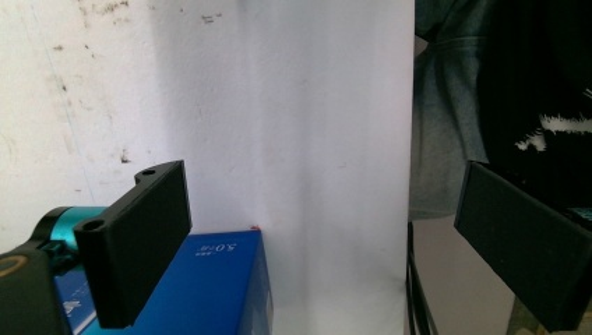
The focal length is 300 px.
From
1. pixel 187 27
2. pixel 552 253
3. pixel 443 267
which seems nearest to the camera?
pixel 552 253

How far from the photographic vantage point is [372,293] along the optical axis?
1.047 ft

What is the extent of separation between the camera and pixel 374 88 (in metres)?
0.26

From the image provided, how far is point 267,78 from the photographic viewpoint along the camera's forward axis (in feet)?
0.83

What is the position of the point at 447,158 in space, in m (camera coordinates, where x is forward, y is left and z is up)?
(0.381, -0.191, 0.012)

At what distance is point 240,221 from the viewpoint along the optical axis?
294mm

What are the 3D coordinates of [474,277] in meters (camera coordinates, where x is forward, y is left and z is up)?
(1.061, -0.627, -0.385)

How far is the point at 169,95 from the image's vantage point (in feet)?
0.85

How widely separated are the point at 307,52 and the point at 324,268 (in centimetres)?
20.8

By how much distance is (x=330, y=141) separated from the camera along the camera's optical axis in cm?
27.0

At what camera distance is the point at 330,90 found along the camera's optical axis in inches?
10.09

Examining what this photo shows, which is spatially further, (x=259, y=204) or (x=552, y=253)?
(x=259, y=204)

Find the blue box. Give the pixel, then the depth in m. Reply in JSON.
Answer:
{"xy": [210, 286], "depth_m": 0.221}

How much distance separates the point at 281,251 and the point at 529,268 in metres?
0.25

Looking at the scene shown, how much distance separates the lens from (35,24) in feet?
0.80

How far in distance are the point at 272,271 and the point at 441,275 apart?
0.96 metres

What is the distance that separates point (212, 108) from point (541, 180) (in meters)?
0.38

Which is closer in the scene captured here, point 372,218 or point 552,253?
point 552,253
